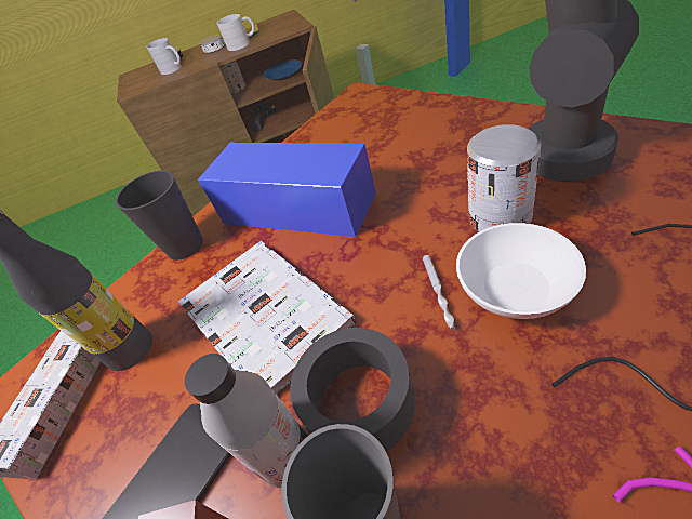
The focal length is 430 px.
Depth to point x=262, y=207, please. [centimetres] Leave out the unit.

58.7

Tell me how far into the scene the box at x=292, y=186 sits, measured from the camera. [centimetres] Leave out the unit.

53.4

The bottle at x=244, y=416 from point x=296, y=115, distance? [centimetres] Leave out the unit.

166.0

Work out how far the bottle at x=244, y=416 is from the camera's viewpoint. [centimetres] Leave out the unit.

29.2

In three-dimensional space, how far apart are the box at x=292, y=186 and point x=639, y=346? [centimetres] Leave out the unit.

40.2

